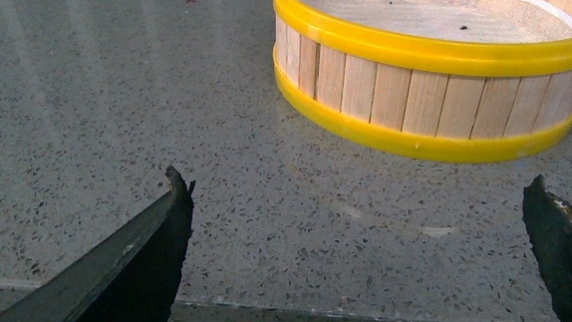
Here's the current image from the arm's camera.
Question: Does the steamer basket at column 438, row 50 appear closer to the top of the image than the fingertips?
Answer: yes

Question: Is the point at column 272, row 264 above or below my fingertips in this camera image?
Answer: below

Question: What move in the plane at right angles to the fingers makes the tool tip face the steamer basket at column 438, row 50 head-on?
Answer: right by 4.8 cm, up by 0.3 cm

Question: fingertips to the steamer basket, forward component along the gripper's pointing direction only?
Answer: 9.9 cm

